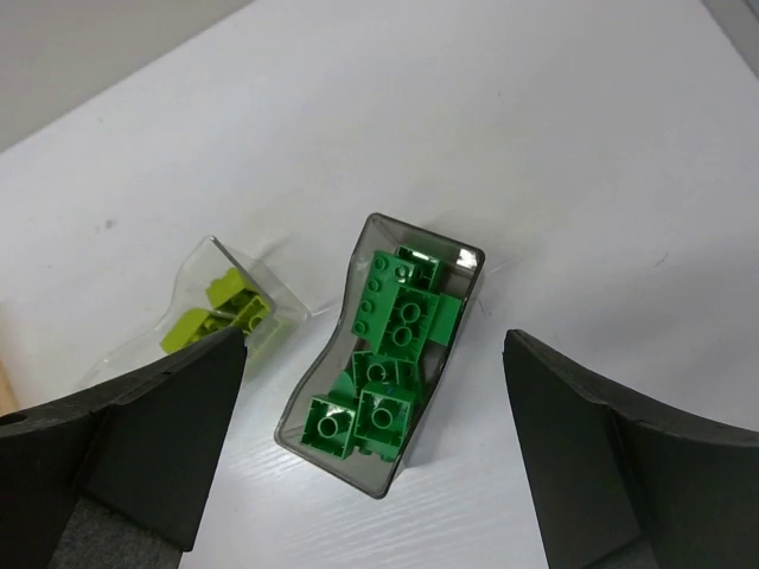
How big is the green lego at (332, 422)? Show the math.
Physical size ≈ 3.3 cm
Edge pixels: (324, 451), (340, 399)
Apparent size = √((340 − 324)² + (451 − 399)²) = 54 px
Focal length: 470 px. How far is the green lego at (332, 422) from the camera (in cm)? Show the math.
Distance from the camera = focal length × physical size ÷ apparent size = 470 × 3.3 ÷ 54 = 28.7 cm
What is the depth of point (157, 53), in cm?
45.8
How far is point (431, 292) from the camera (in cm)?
32.1
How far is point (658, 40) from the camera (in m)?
0.336
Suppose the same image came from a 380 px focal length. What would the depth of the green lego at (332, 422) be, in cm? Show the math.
Distance from the camera = focal length × physical size ÷ apparent size = 380 × 3.3 ÷ 54 = 23.2 cm
